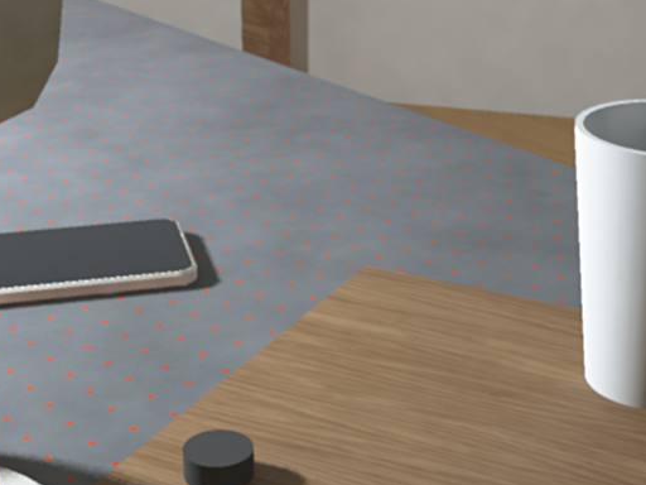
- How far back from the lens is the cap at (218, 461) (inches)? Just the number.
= 18.8
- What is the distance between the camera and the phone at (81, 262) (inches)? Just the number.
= 25.8
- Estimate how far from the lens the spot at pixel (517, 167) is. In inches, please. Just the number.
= 31.8
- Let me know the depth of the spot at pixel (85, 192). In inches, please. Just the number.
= 30.3
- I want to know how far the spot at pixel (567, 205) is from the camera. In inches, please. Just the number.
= 29.5
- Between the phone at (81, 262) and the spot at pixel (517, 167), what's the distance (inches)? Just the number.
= 11.3
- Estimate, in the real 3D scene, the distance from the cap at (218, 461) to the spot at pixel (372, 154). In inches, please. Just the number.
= 15.1
